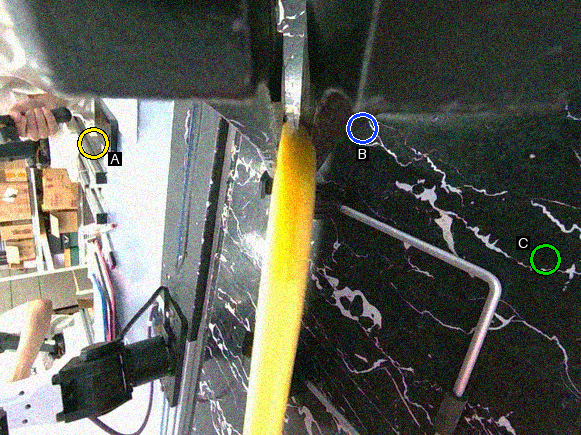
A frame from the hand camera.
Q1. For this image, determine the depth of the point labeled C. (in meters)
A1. 0.149

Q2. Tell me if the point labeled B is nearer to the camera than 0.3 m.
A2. yes

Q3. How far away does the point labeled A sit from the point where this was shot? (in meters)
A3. 0.907

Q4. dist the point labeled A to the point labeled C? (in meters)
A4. 0.997

